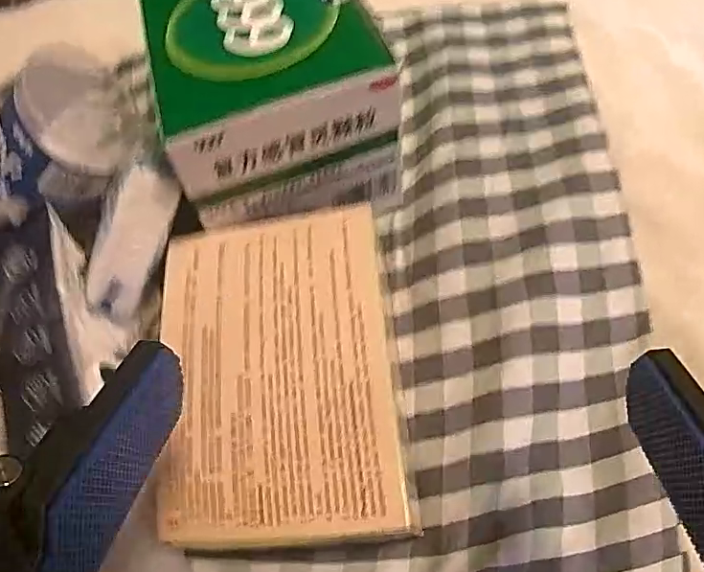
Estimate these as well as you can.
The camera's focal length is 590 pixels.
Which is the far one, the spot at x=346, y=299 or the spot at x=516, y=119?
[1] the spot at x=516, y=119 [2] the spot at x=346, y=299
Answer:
[1]
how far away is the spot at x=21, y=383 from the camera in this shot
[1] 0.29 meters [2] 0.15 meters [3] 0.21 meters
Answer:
[2]
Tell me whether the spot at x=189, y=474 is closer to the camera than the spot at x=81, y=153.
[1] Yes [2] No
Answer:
[1]
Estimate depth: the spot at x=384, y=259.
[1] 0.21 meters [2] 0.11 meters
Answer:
[1]
